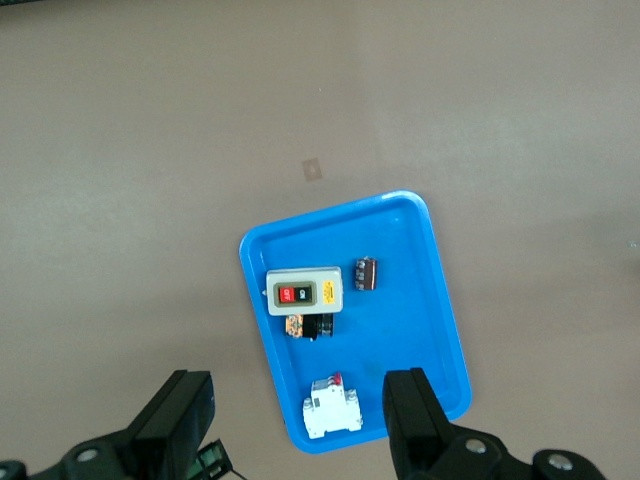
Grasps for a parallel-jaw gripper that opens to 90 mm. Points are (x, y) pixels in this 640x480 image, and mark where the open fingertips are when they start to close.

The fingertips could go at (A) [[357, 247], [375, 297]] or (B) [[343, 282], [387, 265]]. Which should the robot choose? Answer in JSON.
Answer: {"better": "A", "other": "blocked"}

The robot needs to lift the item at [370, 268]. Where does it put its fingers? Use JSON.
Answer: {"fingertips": [[365, 241], [365, 302]]}

